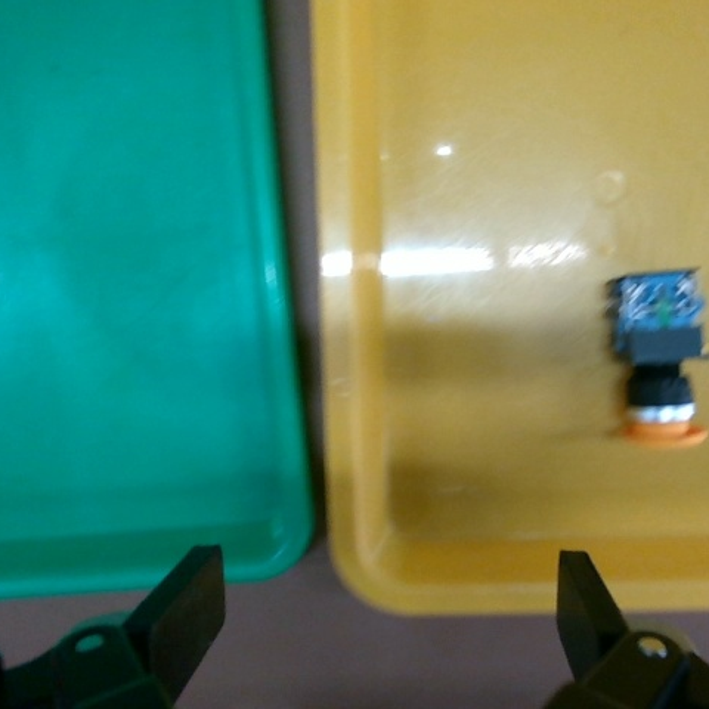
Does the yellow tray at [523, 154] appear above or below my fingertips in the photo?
Above
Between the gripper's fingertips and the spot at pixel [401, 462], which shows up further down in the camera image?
The gripper's fingertips
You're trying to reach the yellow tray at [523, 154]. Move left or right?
Right
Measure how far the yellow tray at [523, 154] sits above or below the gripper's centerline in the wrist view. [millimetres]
142 mm up
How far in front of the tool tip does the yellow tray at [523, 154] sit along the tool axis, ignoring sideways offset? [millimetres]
123 mm
